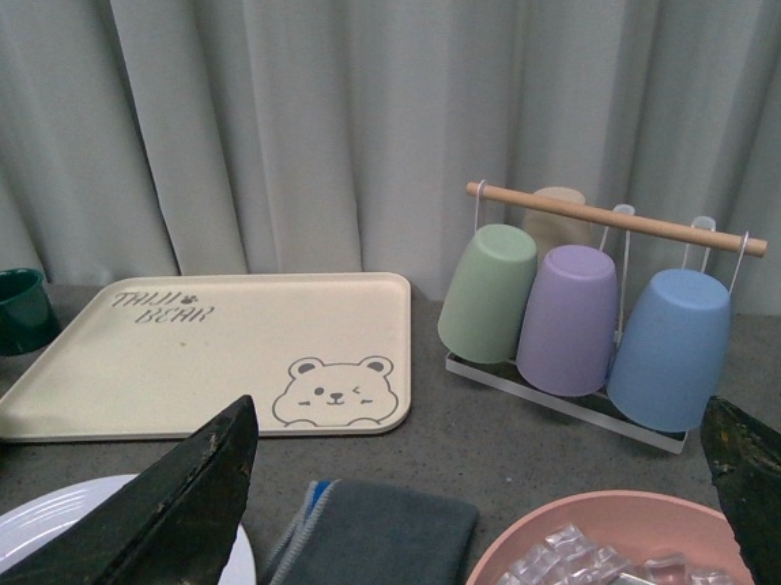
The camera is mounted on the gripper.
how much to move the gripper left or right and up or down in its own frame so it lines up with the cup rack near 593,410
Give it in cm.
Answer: Move 14.2 centimeters to the right and 26.4 centimeters down.
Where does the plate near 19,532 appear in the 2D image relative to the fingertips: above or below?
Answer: In the 2D image, the plate near 19,532 is below the fingertips.
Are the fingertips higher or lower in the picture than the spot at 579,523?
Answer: In the picture, the fingertips appear higher than the spot at 579,523.
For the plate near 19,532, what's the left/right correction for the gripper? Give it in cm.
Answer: Close to 28.7 centimeters to the left.
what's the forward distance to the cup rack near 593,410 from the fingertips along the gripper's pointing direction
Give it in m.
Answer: The cup rack near 593,410 is 0.285 meters ahead.
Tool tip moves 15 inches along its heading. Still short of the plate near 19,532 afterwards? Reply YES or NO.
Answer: NO
